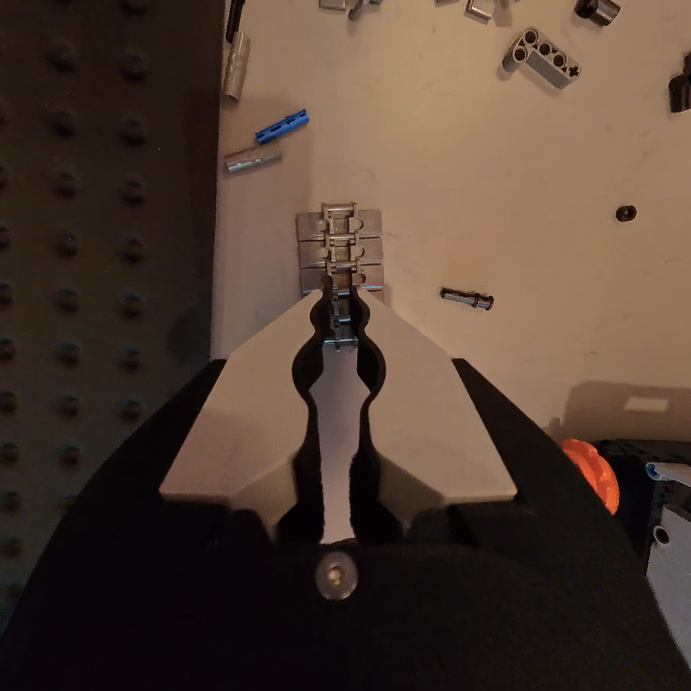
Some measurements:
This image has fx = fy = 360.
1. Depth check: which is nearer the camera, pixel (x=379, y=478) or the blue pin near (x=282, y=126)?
Between pixel (x=379, y=478) and the blue pin near (x=282, y=126), the one that comes first in depth is pixel (x=379, y=478).
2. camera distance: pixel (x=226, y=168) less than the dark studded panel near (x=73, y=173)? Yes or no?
no
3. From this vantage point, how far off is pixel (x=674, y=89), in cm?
The estimated depth of pixel (x=674, y=89) from the camera is 16.5 centimeters.
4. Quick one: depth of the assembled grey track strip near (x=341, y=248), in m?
Looking through the camera, the assembled grey track strip near (x=341, y=248) is about 0.162 meters away.
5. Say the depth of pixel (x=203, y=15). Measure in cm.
The depth of pixel (x=203, y=15) is 12.8 centimeters.
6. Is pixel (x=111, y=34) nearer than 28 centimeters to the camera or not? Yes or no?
yes
